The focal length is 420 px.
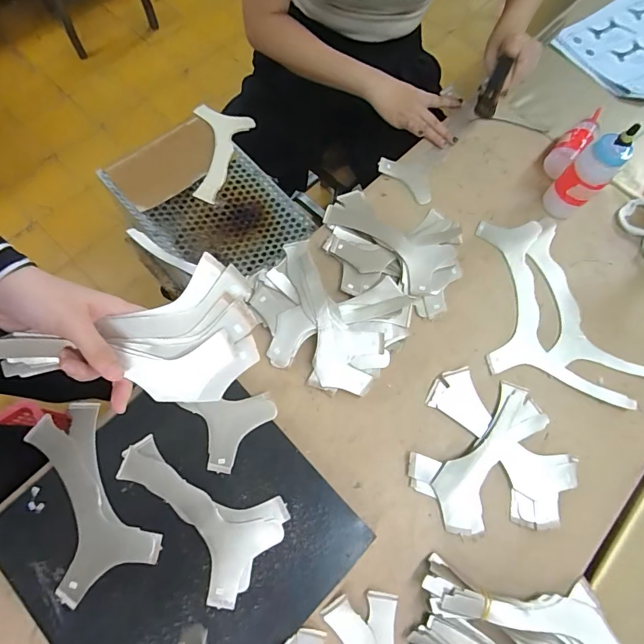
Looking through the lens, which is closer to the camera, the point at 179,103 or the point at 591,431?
the point at 591,431

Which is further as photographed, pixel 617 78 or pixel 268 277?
pixel 617 78

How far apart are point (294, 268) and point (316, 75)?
352 millimetres

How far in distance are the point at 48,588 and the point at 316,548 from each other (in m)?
0.270

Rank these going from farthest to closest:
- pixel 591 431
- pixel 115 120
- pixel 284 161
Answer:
pixel 115 120, pixel 284 161, pixel 591 431

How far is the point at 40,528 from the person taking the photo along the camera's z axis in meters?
0.439

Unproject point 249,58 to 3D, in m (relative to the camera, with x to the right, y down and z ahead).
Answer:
(-0.264, -0.957, 1.514)

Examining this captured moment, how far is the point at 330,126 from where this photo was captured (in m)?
0.877

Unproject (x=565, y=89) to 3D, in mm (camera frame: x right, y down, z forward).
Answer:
(404, -384, 691)

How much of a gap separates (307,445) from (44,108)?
5.291 ft

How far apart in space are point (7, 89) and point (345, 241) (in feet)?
5.299

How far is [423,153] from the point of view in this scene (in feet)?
2.136

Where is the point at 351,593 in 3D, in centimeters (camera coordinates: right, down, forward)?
(3.2, 29.2, 45.0)

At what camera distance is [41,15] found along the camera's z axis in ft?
4.945

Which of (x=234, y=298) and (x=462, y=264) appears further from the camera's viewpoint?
(x=462, y=264)

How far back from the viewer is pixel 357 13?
67.1cm

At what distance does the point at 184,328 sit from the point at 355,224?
1.038ft

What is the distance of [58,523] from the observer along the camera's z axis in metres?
0.442

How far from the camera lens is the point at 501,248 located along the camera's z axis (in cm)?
60.4

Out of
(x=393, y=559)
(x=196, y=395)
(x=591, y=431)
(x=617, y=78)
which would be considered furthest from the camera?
(x=617, y=78)

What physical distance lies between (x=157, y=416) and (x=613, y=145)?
2.095 ft

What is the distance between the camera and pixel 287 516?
455mm

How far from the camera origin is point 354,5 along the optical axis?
0.653 meters
